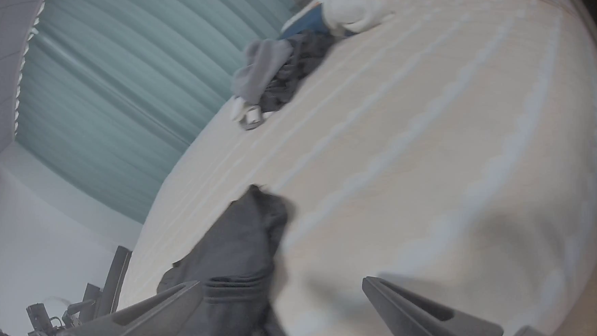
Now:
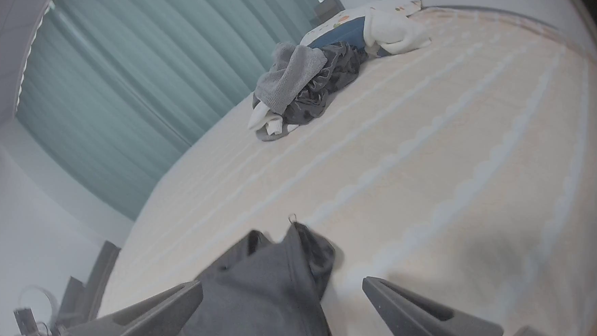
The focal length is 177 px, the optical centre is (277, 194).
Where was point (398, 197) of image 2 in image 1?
[340, 156]
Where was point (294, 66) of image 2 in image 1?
[262, 59]
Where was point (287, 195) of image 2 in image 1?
[261, 170]
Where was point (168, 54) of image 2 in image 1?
[156, 60]
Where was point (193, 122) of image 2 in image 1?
[188, 122]
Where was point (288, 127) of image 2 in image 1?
[265, 115]
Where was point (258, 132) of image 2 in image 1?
[241, 123]
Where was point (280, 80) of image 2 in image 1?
[250, 74]
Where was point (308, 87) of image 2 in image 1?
[276, 77]
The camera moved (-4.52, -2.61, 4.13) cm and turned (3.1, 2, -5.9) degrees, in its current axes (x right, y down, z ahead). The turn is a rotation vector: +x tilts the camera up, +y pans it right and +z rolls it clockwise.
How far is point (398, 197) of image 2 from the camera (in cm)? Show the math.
In image 1: (340, 156)
Lens distortion: too large to triangulate
Estimated depth ≈ 13.8 cm
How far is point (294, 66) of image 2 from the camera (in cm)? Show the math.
In image 1: (262, 59)
Lens distortion: too large to triangulate
Estimated depth ≈ 27.6 cm
